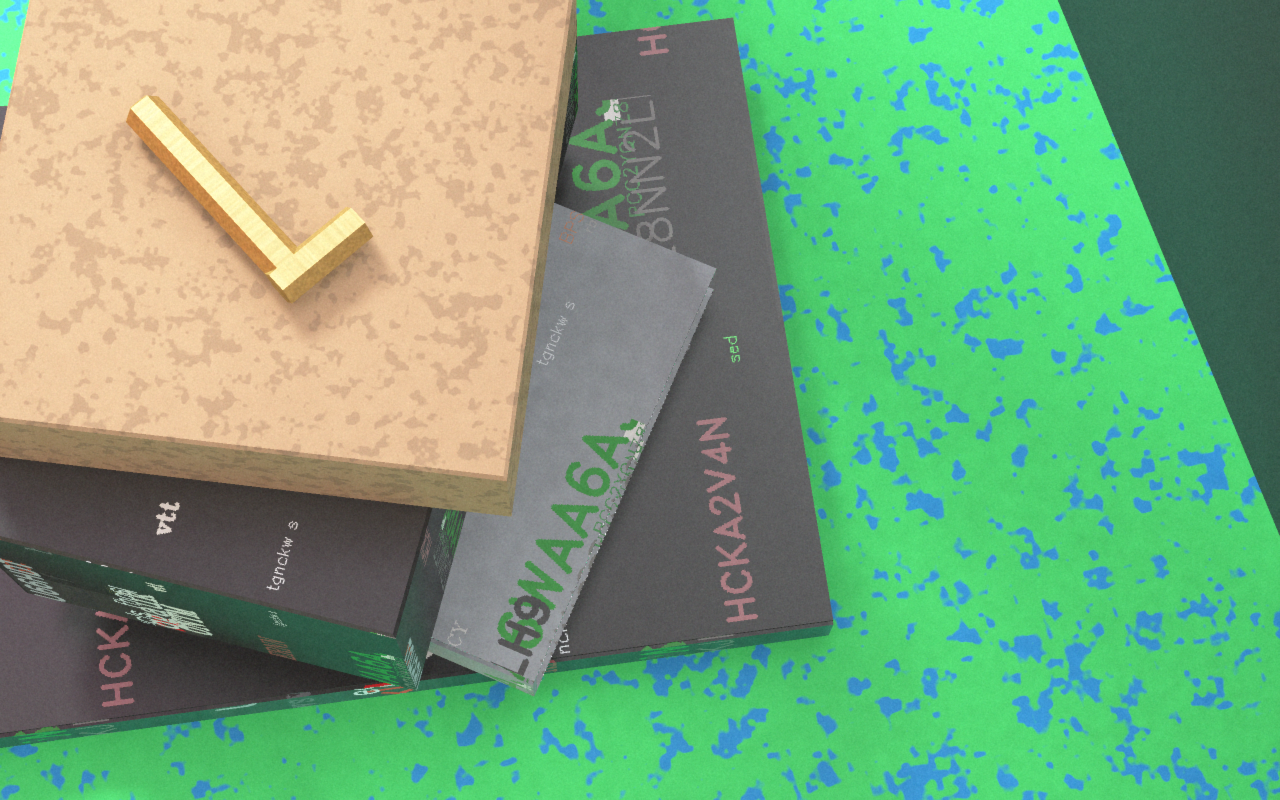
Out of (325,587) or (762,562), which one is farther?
(762,562)

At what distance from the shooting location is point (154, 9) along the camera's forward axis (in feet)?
1.750

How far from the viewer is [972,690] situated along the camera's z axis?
0.627 meters

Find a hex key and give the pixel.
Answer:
[242,209]

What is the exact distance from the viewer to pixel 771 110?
67.3 centimetres

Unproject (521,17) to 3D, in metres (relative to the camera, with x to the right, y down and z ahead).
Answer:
(-0.026, -0.084, 0.534)

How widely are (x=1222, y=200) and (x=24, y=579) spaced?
30.8cm

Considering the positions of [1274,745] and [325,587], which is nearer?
[325,587]

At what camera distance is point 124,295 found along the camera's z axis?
51.4cm

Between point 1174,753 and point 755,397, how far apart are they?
5.57 inches

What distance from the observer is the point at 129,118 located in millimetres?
520

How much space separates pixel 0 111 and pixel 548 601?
0.668ft

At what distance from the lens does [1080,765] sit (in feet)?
2.040

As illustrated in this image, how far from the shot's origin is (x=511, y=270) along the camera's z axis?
0.517m

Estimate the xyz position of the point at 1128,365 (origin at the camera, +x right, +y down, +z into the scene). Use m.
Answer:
(0.132, -0.009, 0.653)

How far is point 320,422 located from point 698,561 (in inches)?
5.68

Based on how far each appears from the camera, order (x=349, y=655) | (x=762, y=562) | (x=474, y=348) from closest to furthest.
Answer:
(x=474, y=348), (x=349, y=655), (x=762, y=562)

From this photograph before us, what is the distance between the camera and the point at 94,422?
0.506 meters
